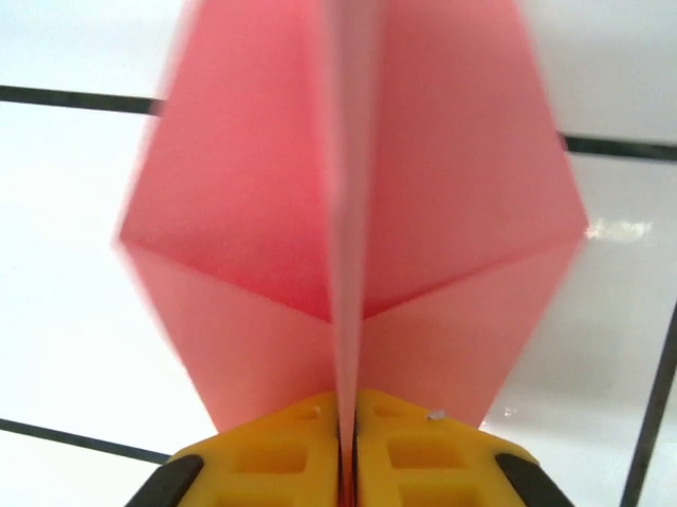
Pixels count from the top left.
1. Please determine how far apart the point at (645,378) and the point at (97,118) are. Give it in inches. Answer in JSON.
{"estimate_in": 5.9}
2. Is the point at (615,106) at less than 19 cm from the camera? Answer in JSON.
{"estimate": true}
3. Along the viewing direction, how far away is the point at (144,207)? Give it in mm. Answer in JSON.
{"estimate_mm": 108}
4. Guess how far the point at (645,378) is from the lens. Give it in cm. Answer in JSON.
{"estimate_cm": 9.8}
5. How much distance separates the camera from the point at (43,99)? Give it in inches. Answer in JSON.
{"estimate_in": 4.3}
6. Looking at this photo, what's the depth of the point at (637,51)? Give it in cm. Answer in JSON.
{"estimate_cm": 8.6}
